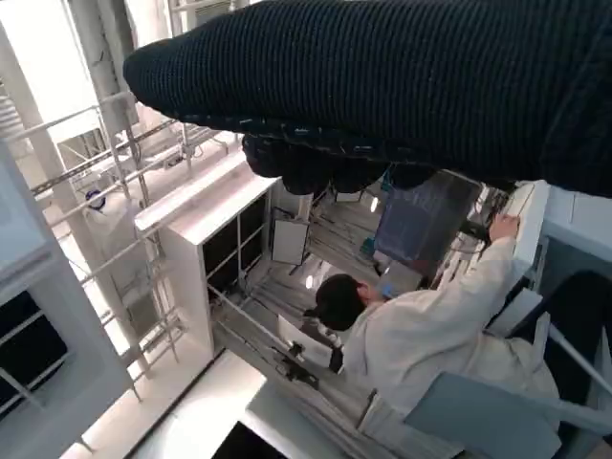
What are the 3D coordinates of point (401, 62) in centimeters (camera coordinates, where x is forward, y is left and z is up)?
(6.5, -1.6, 2.8)

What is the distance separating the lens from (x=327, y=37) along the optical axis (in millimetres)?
69

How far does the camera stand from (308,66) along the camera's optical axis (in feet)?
0.233

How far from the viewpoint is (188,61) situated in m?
0.082

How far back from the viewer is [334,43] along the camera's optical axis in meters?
0.069

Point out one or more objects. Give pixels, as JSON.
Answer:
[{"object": "white coat", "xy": [430, 335]}]

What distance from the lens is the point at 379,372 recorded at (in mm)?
1030

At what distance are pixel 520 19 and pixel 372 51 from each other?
0.075 feet

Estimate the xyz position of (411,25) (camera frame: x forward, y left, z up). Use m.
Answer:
(0.065, -0.018, 0.034)

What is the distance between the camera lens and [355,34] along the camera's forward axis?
68 millimetres

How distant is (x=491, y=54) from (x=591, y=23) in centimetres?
1.2

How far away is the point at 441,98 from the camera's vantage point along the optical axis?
65mm

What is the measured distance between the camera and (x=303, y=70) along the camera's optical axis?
0.072 metres
